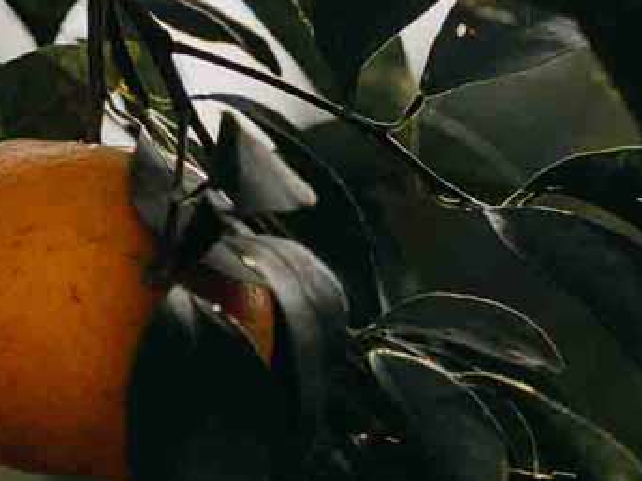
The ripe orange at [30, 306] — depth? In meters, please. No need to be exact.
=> 0.69 m.
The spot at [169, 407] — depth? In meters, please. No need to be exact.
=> 0.62 m.
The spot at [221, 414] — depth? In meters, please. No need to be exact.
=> 0.62 m.
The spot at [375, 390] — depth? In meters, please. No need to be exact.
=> 0.67 m.
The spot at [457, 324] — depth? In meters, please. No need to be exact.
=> 0.68 m.
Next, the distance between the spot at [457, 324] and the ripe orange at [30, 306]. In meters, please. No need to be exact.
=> 0.08 m.
